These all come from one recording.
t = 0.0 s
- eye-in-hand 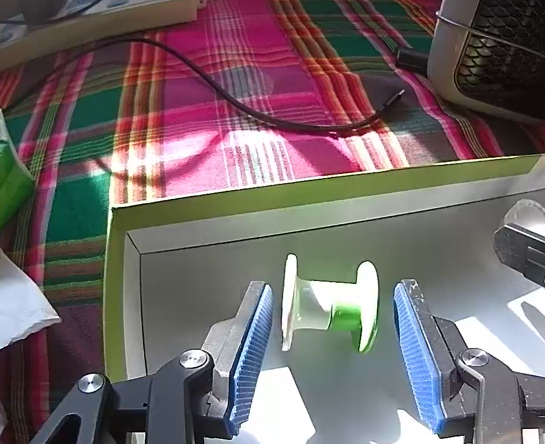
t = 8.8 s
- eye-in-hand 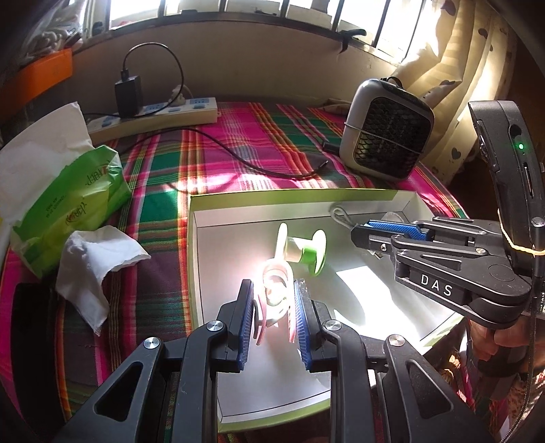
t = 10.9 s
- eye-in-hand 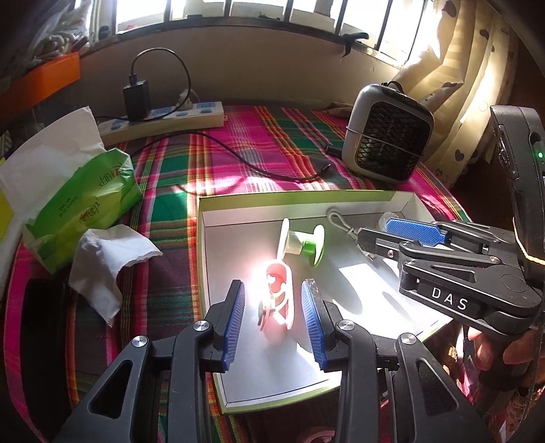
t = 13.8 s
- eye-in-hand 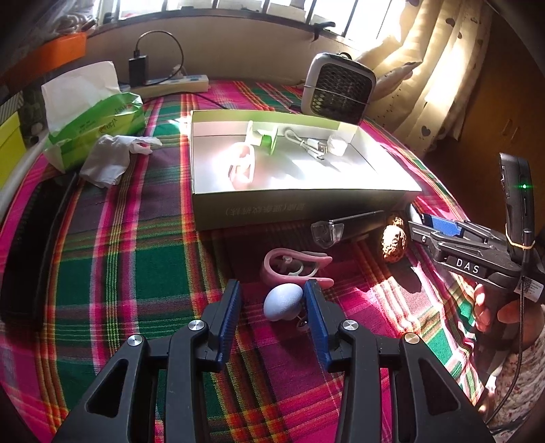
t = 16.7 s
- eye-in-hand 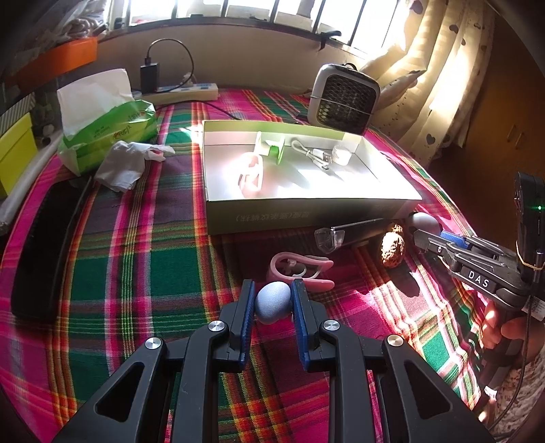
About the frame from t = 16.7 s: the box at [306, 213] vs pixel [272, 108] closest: box at [306, 213]
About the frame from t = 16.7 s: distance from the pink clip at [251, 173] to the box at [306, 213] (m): 0.069
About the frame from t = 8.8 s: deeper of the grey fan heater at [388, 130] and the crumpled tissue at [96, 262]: grey fan heater
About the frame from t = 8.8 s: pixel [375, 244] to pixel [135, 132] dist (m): 0.357
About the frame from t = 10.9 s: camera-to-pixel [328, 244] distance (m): 0.187
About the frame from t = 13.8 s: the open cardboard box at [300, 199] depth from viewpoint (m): 0.149
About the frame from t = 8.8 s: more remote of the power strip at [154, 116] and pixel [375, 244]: power strip at [154, 116]
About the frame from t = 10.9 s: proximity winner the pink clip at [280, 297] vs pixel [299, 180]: pink clip at [280, 297]
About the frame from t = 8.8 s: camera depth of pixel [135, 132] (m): 0.255
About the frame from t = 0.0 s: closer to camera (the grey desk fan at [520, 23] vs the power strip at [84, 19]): grey desk fan
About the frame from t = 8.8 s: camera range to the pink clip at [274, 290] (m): 0.119
